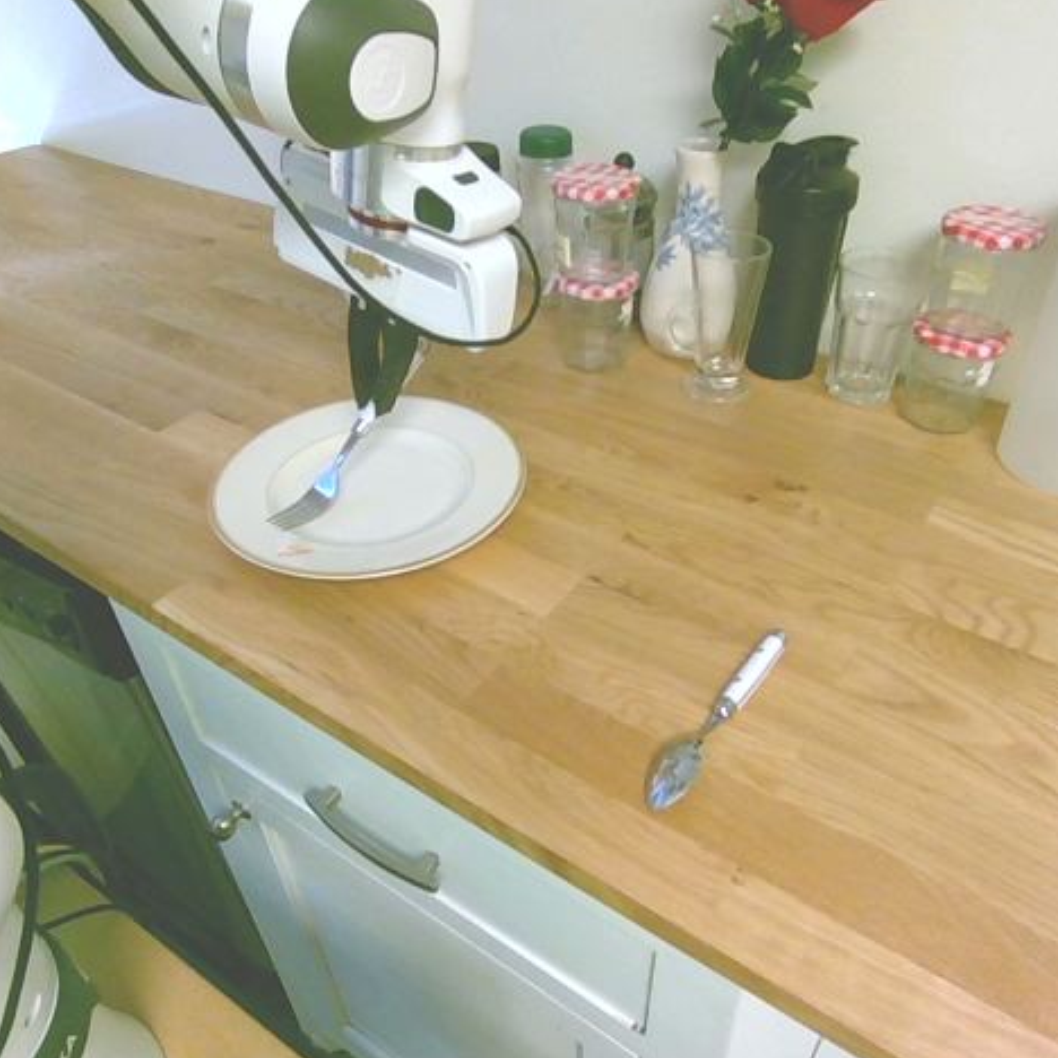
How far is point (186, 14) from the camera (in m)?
0.461
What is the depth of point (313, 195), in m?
0.630
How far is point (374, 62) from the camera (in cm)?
46.7
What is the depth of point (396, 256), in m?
0.619
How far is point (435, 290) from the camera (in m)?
0.611
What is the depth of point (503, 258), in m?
0.594
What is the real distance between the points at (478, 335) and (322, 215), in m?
0.149
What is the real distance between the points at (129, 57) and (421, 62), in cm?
16.5
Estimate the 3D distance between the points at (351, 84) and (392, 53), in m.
0.031
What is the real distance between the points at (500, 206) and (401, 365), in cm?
15.9
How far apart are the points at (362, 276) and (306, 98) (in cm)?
18.8
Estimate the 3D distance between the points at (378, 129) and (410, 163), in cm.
6.8
